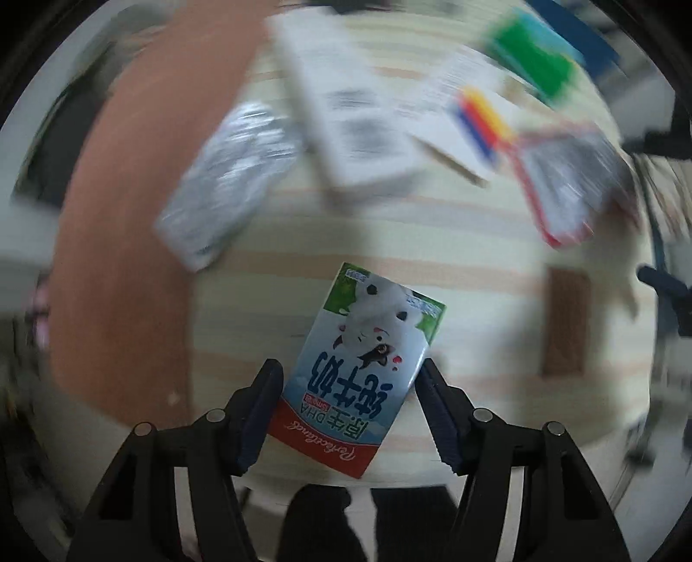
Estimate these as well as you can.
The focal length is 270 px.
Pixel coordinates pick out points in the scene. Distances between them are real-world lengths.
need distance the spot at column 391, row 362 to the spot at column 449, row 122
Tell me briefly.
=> My estimate is 16.0 centimeters.
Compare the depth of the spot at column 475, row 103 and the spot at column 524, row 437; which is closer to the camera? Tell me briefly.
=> The spot at column 524, row 437, it seems.
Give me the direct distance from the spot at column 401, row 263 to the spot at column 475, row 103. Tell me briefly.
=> Roughly 14.6 centimeters in a straight line.
